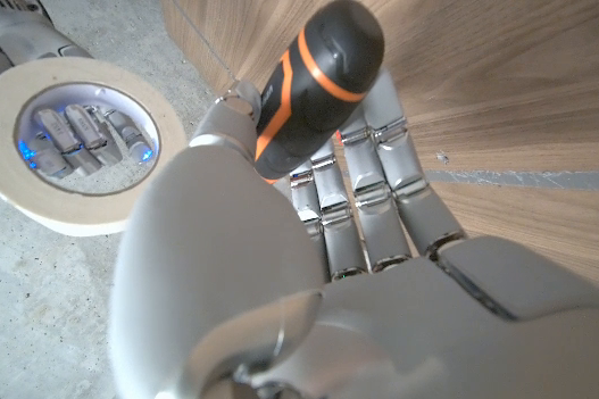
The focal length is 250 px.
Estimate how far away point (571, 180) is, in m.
0.20
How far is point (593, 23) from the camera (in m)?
0.14
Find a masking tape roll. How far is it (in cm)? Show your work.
Position in the image: (76, 214)
Edges: (17, 207), (121, 68)
Size in pixels = √((121 - 17)² + (207 - 68)²) = 174 px
Physical size ≈ 11.1 cm
Depth = focal length · physical size / size in pixels = 250 · 11.1 / 174 = 15.9 cm
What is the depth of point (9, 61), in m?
0.21
